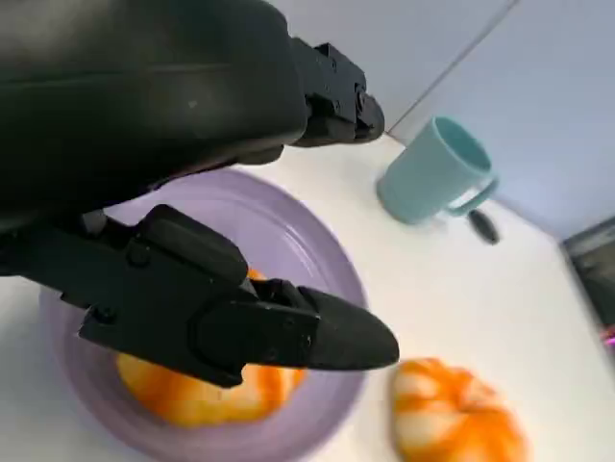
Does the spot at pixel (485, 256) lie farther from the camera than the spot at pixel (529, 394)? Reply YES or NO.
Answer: YES
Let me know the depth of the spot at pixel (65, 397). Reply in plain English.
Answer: Roughly 6.9 inches from the viewpoint.
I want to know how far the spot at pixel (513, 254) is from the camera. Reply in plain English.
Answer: About 19.2 inches.
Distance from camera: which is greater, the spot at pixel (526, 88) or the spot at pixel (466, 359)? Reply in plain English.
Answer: The spot at pixel (526, 88).
